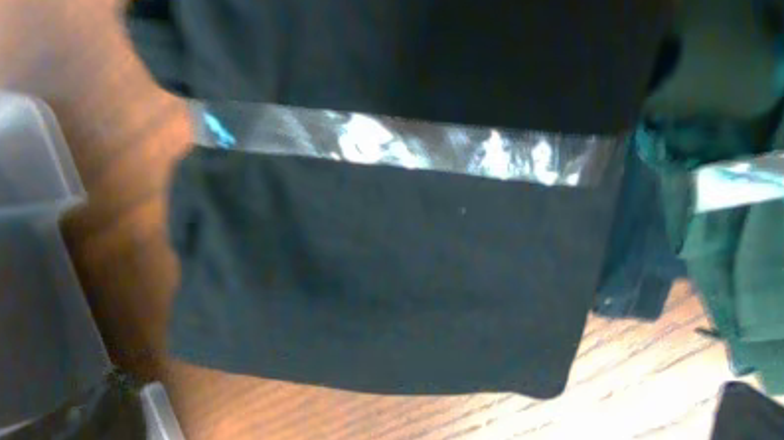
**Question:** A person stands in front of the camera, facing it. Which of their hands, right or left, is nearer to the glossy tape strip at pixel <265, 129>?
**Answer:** right

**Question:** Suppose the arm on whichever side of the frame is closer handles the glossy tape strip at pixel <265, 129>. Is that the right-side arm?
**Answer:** no

